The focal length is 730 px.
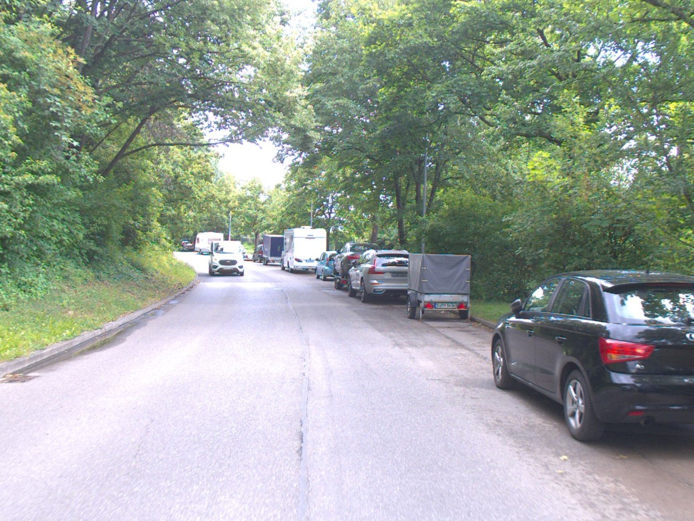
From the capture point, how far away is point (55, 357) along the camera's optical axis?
10768 millimetres

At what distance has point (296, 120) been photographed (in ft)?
71.2

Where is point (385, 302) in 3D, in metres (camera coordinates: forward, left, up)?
(23.44, -1.24, -1.29)

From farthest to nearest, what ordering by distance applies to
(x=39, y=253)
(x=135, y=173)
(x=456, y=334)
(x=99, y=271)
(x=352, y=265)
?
(x=135, y=173), (x=352, y=265), (x=99, y=271), (x=39, y=253), (x=456, y=334)

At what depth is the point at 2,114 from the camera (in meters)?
10.5

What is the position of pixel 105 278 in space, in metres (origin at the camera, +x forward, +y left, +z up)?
(21.07, 6.96, -0.51)

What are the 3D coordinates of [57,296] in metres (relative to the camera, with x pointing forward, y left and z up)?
(15.16, 6.01, -0.70)

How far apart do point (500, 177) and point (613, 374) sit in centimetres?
2126

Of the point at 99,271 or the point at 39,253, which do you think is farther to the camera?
the point at 99,271

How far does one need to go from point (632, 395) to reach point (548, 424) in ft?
3.74

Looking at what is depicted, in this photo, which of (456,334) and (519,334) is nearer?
(519,334)

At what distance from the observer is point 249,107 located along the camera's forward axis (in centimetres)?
2378

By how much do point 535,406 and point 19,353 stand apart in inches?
269

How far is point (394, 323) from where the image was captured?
1643 cm

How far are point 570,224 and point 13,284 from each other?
11.1 m

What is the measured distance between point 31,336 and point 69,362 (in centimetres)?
103

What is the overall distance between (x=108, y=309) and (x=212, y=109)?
31.9 feet

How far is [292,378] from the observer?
919cm

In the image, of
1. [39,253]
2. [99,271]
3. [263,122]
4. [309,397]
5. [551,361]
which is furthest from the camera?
[263,122]

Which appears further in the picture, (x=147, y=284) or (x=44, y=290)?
(x=147, y=284)

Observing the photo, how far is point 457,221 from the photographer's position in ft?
76.4

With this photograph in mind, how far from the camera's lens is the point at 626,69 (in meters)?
10.8

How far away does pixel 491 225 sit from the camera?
22.5 m
